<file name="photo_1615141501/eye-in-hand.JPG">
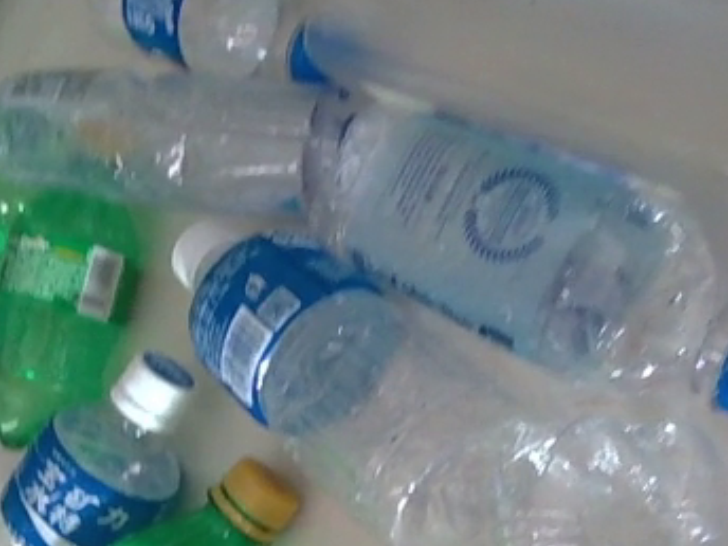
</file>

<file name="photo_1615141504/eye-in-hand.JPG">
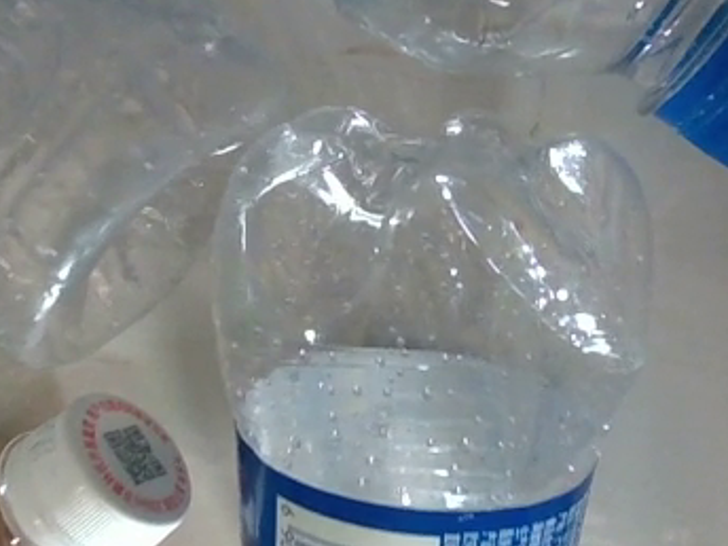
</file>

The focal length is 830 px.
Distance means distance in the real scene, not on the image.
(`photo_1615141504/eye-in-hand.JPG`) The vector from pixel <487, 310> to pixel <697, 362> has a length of 6.4 cm.
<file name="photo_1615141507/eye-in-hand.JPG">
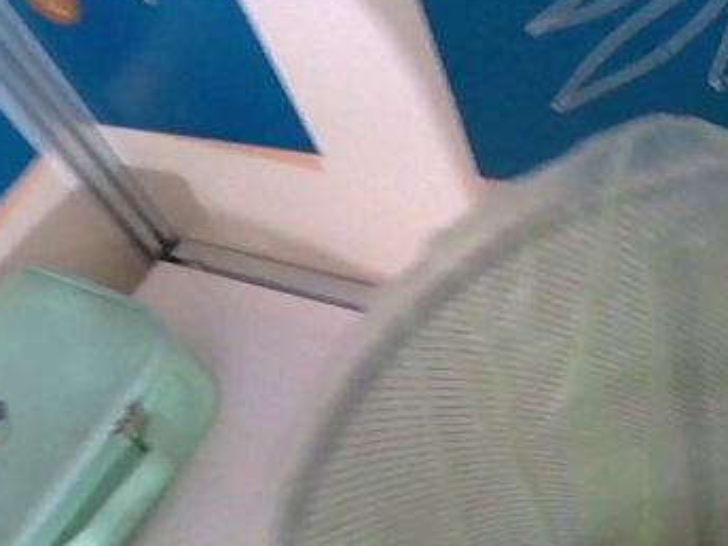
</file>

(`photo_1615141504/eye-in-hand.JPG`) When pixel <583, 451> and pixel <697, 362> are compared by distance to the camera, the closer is pixel <583, 451>.
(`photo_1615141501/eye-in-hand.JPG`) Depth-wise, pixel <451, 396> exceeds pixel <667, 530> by 4.4 cm.
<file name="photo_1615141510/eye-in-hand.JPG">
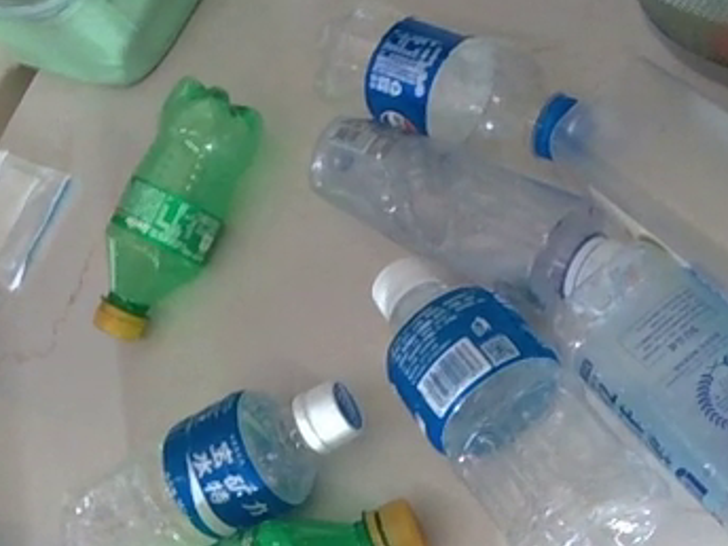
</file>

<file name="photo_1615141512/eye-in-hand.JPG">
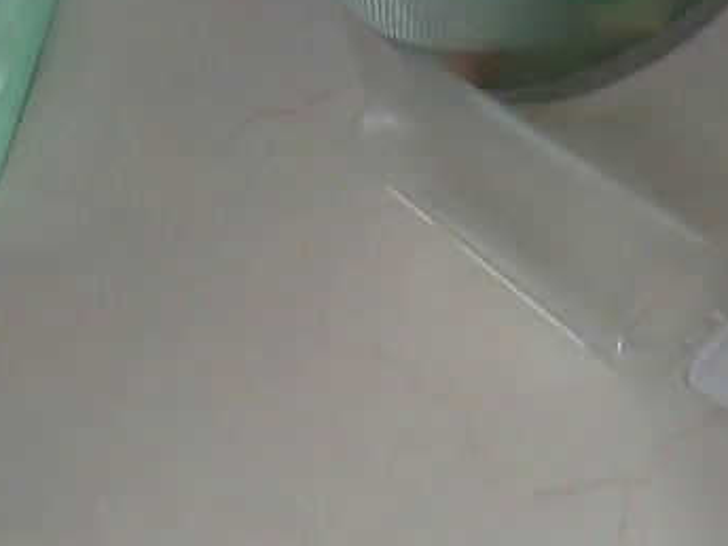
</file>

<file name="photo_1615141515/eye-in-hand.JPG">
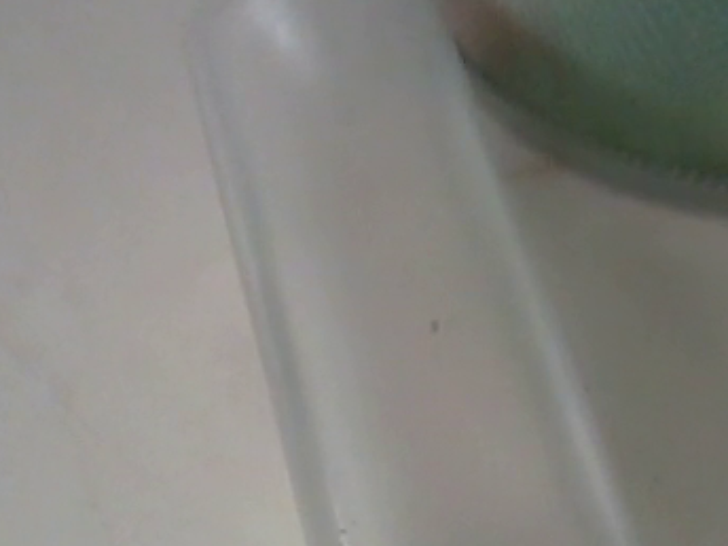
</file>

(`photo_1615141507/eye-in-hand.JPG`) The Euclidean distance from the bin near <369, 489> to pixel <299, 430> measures 2.8 cm.
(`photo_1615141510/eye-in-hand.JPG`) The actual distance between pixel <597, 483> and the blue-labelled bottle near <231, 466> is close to 16.2 cm.
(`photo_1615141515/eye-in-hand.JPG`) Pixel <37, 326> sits 22.4 cm from the camera.
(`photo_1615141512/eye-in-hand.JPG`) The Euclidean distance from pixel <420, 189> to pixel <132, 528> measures 25.3 cm.
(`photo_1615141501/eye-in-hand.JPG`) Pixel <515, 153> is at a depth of 24.8 cm.
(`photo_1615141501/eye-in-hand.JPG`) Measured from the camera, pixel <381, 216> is 26.6 cm away.
